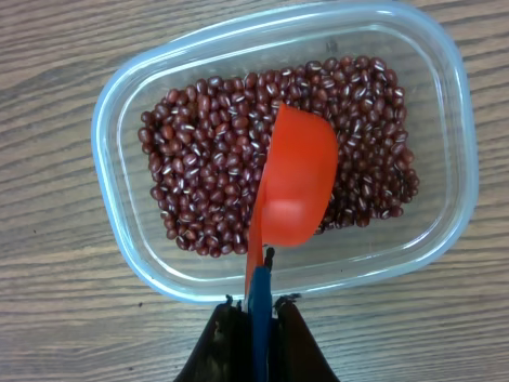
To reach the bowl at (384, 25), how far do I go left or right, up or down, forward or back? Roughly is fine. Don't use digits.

five centimetres right, seven centimetres up, nine centimetres forward

